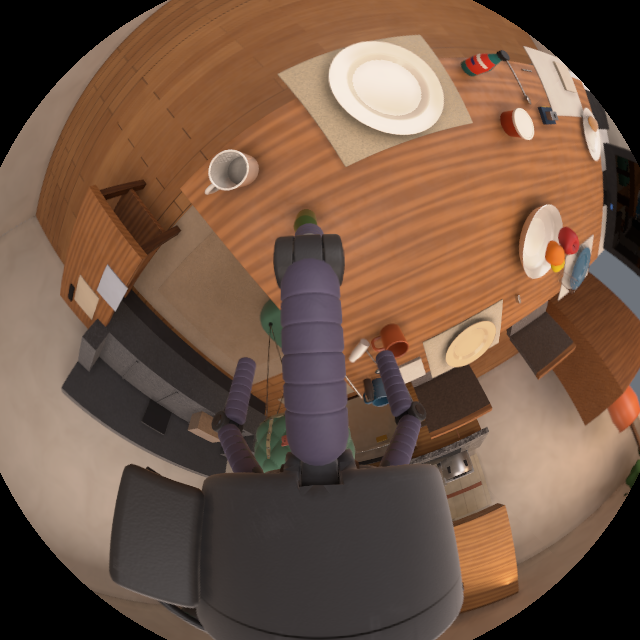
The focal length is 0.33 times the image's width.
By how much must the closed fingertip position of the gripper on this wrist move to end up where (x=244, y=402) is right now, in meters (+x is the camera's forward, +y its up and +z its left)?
(-0.014, -0.045, 0.043)

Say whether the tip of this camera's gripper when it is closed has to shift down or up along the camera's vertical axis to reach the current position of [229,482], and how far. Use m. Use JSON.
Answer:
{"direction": "down", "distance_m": 0.031}

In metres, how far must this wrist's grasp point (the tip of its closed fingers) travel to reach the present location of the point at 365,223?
0.418

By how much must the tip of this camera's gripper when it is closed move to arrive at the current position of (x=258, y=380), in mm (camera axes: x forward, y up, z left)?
(1862, -593, 604)

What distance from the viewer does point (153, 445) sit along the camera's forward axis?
123.8cm

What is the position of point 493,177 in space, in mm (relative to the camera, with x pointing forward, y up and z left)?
(353, 392, -477)

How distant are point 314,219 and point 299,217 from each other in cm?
2.9

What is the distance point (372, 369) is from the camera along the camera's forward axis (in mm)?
796

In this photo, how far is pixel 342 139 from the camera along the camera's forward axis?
0.333 m

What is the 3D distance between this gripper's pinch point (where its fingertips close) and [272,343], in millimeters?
1601

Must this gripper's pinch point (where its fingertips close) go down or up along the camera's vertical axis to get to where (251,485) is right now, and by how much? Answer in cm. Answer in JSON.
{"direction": "down", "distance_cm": 2.9}

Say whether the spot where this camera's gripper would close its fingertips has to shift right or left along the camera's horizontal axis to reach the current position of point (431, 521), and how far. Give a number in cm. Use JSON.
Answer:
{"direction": "right", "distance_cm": 2.8}

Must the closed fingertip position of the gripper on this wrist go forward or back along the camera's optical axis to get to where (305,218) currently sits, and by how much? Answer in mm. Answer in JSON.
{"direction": "forward", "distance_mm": 226}

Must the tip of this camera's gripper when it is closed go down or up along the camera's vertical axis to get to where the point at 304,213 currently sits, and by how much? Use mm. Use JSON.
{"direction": "up", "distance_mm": 215}

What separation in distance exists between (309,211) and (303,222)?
0.279ft

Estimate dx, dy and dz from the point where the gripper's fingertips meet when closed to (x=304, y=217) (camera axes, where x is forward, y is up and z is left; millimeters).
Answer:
(229, 194, 25)

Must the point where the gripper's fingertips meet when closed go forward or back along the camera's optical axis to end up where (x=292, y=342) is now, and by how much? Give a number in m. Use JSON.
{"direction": "back", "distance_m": 0.091}

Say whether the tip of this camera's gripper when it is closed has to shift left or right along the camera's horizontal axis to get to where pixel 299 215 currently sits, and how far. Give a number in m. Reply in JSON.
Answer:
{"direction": "left", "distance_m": 0.036}

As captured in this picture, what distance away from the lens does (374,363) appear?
2.539 feet

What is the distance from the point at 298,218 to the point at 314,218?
32mm
